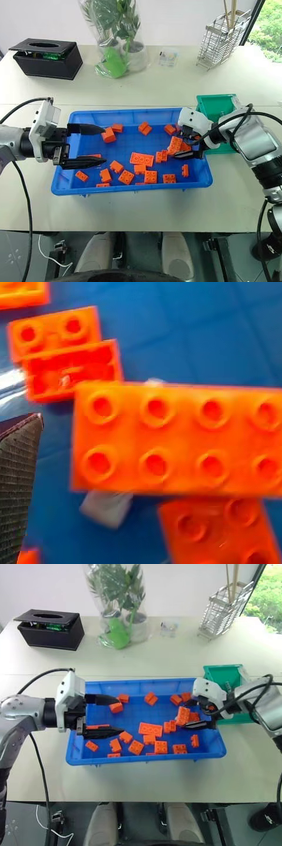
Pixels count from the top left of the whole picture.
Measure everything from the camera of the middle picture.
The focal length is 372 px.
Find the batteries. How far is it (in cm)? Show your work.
Location: (106, 504)
Endpoints: (84, 498), (127, 513)
Span in the image = √((127 − 84)² + (513 − 498)²) = 46 px
True span ≈ 1.4 cm
Depth = focal length × true span ÷ span in the image = 372 × 1.4 ÷ 46 = 11.3 cm
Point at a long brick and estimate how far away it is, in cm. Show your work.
Location: (179, 440)
Endpoints: (179, 495), (184, 385)
Span in the image = √((184 − 179)² + (495 − 385)²) = 110 px
True span ≈ 3.0 cm
Depth = focal length × true span ÷ span in the image = 372 × 3.0 ÷ 110 = 10.1 cm
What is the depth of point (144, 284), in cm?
14.2
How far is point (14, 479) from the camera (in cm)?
8.1
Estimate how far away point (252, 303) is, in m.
0.14
